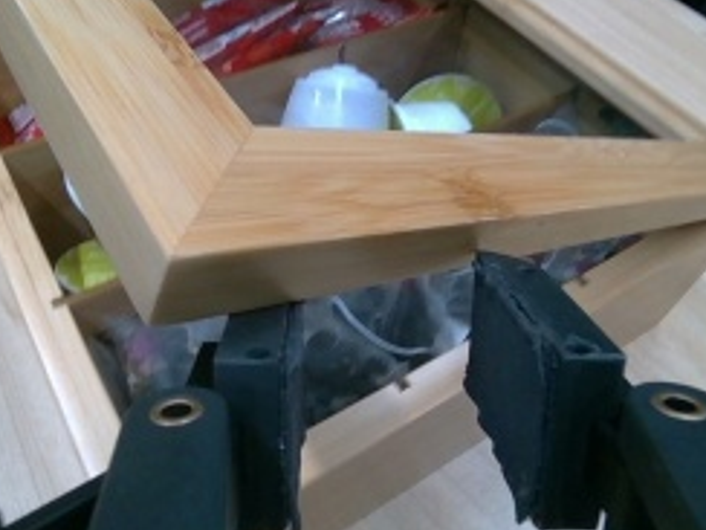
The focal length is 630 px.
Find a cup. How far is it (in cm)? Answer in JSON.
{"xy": [337, 97], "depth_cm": 24.0}
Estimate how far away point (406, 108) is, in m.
0.257
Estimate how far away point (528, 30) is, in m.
0.268
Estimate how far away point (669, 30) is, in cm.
42.7
